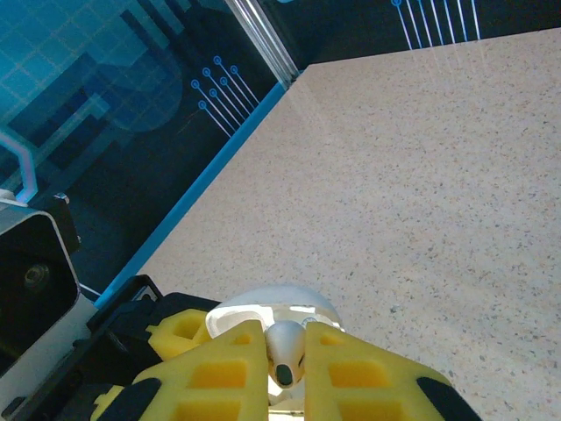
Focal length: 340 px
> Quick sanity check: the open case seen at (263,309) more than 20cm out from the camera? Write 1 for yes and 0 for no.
0
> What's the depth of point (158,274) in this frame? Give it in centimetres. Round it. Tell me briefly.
About 59cm from the camera.
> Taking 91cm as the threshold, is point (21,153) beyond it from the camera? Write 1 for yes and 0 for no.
0
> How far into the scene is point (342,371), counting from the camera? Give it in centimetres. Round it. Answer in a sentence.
The camera is 7cm from point (342,371).
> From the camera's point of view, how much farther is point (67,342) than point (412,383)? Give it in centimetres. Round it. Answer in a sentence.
Point (67,342) sits 8cm further back.
